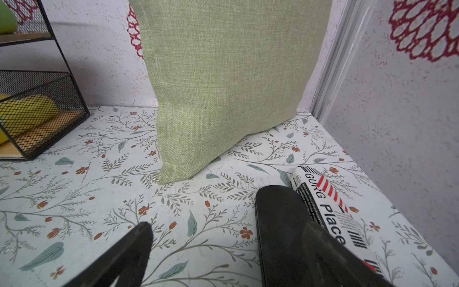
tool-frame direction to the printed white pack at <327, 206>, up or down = Down.
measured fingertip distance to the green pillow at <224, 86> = 155 millimetres.
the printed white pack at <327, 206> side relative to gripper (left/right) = Right.
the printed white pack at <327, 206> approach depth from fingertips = 82 millimetres.
